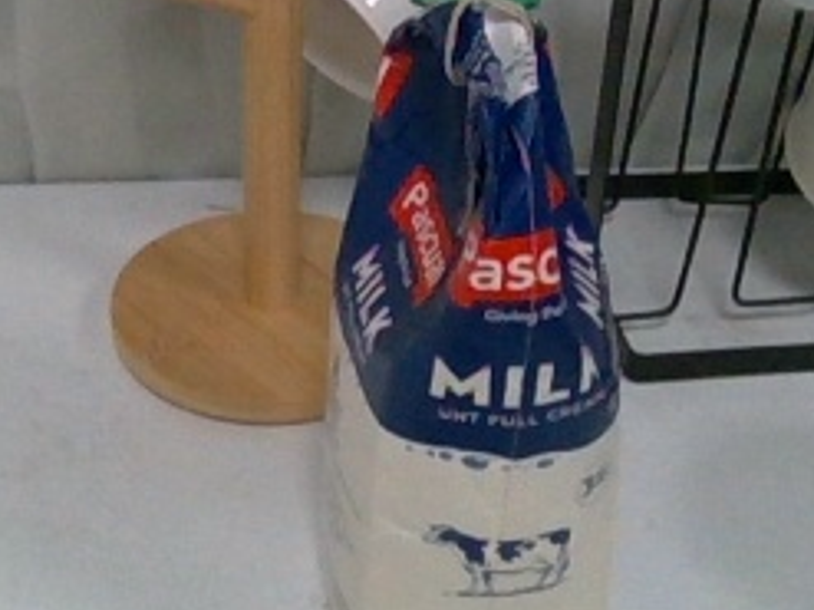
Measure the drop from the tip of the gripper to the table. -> The drop is 254 mm.
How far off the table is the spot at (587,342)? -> Its height is 134 mm.
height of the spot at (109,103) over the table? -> It's 52 mm up.
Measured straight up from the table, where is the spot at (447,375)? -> It's 128 mm up.
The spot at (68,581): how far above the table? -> Its height is 0 mm.
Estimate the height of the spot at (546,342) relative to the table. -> Its height is 138 mm.
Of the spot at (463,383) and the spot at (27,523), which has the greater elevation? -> It's the spot at (463,383).
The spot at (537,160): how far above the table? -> It's 182 mm up.
